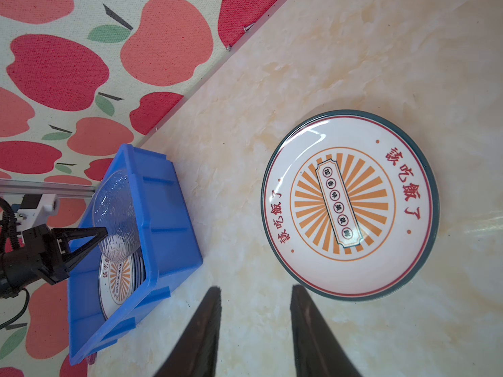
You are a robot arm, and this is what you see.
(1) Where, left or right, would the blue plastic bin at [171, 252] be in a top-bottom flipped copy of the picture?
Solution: left
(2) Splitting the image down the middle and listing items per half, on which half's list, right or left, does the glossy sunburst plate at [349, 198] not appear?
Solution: left
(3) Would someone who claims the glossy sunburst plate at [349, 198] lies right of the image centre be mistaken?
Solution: no
